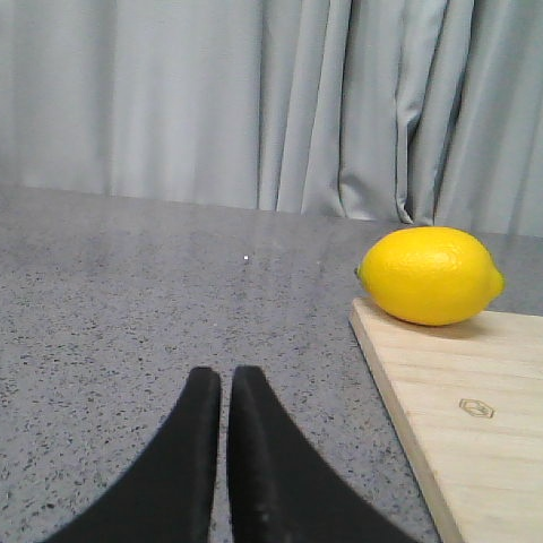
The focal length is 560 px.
> Can you estimate how wide the lemon actually is?
[A] 3.6 cm [B] 7.6 cm
B
